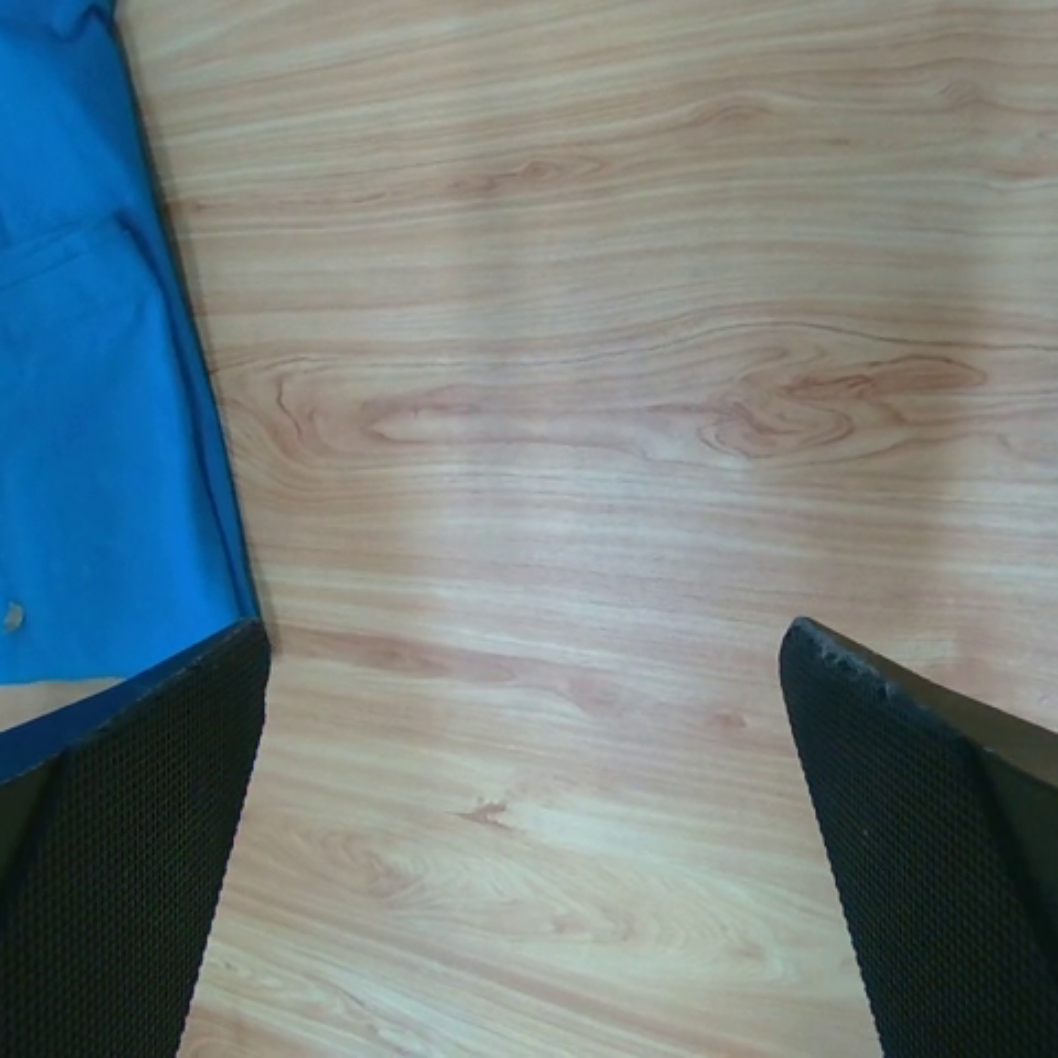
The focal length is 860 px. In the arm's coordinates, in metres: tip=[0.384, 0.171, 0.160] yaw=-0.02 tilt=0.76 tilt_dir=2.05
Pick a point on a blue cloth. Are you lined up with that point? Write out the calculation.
Blue cloth: at (36, 342)
Going straight down, the gripper lands at: (711, 502)
Gap right in the picture ≈ -0.286 m
Gap up in the picture ≈ 0.050 m
Picture right, in the arm's axes = (cos(yaw), sin(yaw)) = (cos(-0.02), sin(-0.02)) = (1.000, -0.020)
Picture up, in the arm's axes = (-sin(yaw), cos(yaw)) = (0.020, 1.000)
Move = gap right · picture right + gap up · picture up = -0.286 · (1.000, -0.020) + 0.050 · (0.020, 1.000) = (-0.285, 0.056) m
New position = tip + move = (0.384, 0.171) + (-0.285, 0.056) = (0.099, 0.227) m
Length of the move = √((-0.285)² + 0.056²) = 0.290 m
Lined up (within 0.02 m)? 0.290 ≥ 0.02, so no
